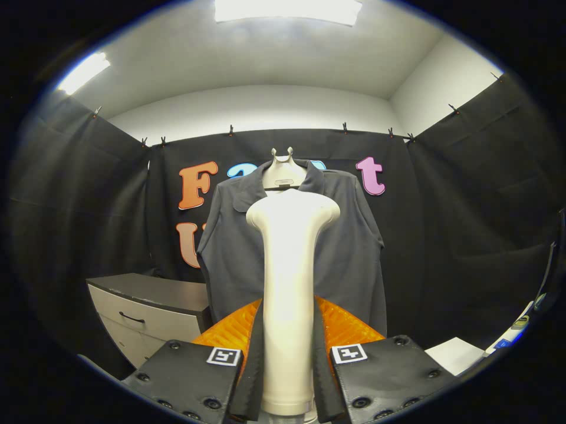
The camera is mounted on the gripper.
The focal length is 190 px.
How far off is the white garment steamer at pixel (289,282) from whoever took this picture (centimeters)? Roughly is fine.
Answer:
12 centimeters
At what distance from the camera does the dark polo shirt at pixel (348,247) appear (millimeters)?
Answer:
441 millimeters
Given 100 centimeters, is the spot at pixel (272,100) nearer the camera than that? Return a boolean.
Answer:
false
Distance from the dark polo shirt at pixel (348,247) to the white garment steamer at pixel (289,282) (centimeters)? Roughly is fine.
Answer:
36 centimeters
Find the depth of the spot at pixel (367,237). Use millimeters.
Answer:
422 millimeters
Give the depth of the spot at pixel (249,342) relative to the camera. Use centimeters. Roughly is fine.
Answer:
8 centimeters
